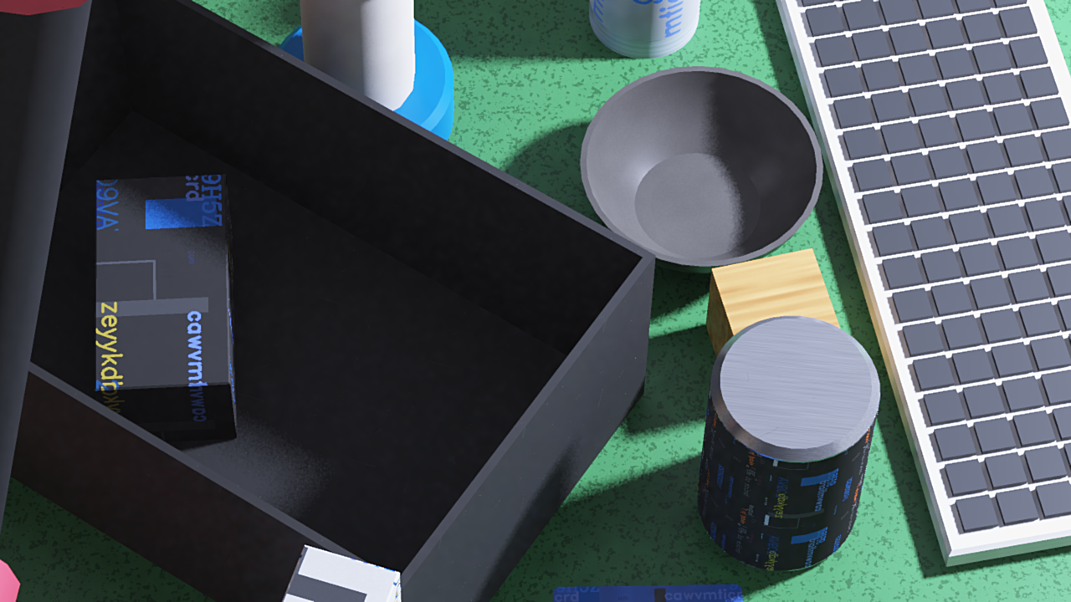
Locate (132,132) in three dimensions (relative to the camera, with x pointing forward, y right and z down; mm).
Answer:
(1669, -198, -83)

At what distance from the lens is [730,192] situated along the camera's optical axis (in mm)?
1654

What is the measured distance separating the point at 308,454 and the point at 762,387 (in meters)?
0.23

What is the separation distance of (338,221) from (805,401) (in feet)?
0.93

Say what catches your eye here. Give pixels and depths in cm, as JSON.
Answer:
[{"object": "can", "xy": [786, 442], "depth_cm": 145.8}]

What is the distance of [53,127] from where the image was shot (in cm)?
103.7

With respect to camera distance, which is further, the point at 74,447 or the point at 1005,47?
the point at 1005,47

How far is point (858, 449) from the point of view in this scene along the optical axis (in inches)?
57.96

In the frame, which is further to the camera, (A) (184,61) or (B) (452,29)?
(B) (452,29)

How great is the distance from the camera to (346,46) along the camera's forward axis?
1585mm

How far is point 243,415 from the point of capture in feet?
5.20

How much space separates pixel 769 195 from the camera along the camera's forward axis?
64.92 inches

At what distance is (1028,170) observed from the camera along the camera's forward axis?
1.65 m

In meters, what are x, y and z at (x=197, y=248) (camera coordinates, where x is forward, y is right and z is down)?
(1.572, -0.156, -0.024)

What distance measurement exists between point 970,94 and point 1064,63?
0.179ft

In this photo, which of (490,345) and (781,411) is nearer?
(781,411)

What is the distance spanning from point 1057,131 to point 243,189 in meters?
0.40

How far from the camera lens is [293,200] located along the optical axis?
5.406 ft
